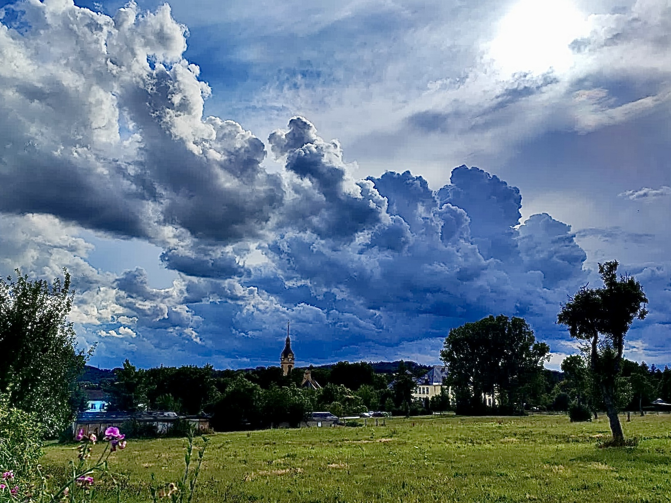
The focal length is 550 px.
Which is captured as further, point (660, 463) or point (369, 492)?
point (660, 463)

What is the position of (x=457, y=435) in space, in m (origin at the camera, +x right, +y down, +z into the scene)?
(8.72, 13.17, 39.52)

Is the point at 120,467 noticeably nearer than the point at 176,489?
No

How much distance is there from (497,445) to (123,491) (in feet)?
69.9

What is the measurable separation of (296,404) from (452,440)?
116 ft

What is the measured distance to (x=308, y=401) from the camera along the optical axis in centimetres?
7061

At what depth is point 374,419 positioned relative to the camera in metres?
78.2

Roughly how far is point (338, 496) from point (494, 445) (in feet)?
58.8

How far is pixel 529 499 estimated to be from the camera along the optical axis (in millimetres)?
15613

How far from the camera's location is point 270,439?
1679 inches

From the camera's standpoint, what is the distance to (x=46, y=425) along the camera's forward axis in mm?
18671

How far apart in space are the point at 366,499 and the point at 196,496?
5534 millimetres

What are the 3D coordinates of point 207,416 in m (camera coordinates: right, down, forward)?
(-17.02, 21.88, 72.36)

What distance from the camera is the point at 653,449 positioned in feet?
86.6

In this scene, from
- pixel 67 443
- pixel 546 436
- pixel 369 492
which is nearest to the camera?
pixel 369 492

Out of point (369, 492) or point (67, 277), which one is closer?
point (369, 492)

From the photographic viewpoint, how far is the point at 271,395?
6865 cm

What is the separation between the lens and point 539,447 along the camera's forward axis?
2957 cm

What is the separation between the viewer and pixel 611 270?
29.9 metres

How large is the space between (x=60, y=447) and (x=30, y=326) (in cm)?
3304

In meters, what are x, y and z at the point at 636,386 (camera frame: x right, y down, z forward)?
(42.39, 19.11, 78.85)

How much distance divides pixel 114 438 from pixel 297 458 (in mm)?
25072

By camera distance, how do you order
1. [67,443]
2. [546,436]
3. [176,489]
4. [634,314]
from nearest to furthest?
[176,489], [634,314], [546,436], [67,443]
